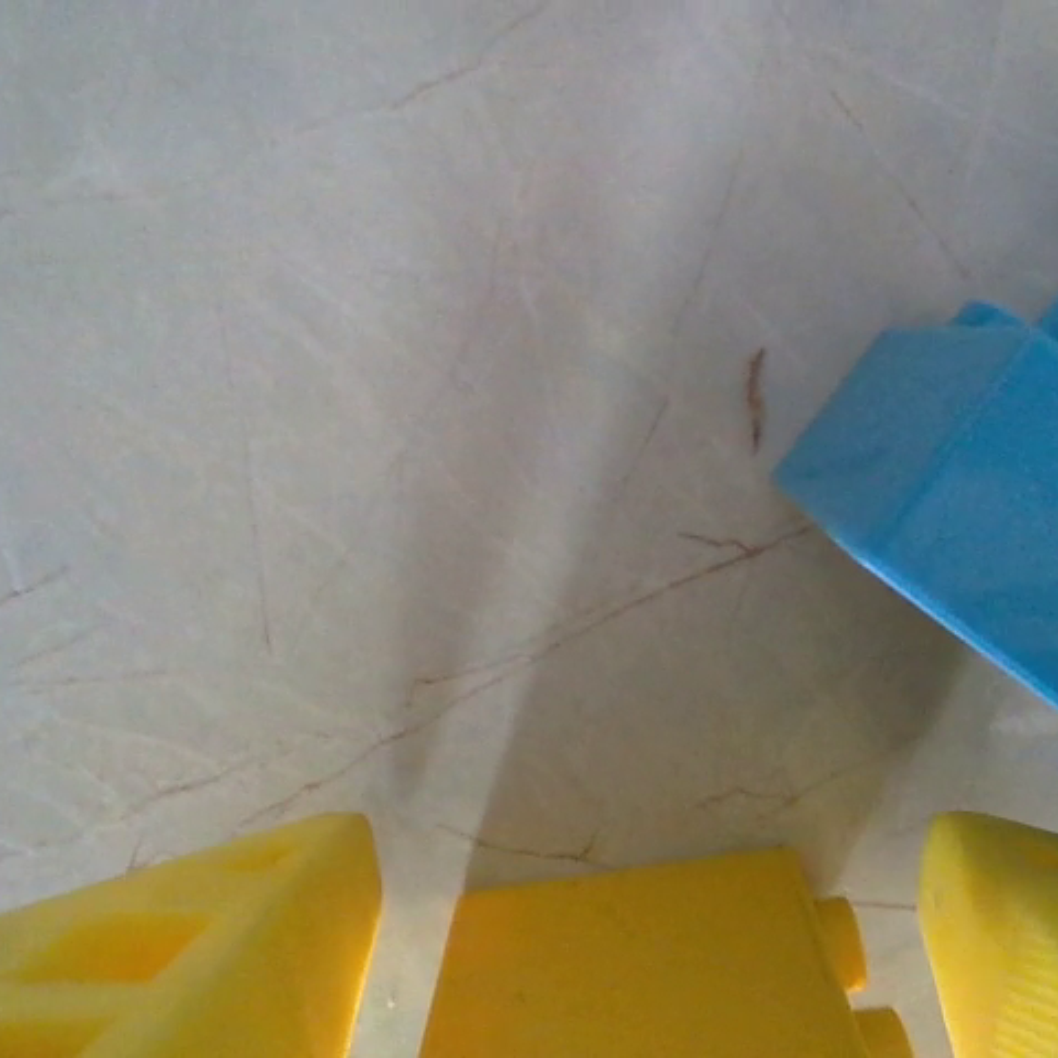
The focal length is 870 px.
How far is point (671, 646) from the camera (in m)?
0.092
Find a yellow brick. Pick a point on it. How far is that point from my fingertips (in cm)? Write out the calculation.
Where the fingertips would meet: pixel (649, 859), depth ~ 9.3 cm
Yellow brick: pixel (633, 959), depth ~ 8.3 cm
Ahead = object depth - fingertip depth = 8.3 - 9.3 = -1.0 cm
Right of the fingertips ~ -0.2 cm
Down from the fingertips ~ 0.6 cm
Total distance = sqrt(ahead**2 + right**2 + down**2) = sqrt((-1.0)**2 + (-0.2)**2 + 0.6**2) = 1.2 cm
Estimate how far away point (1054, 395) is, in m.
0.056
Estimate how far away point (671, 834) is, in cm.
9.7
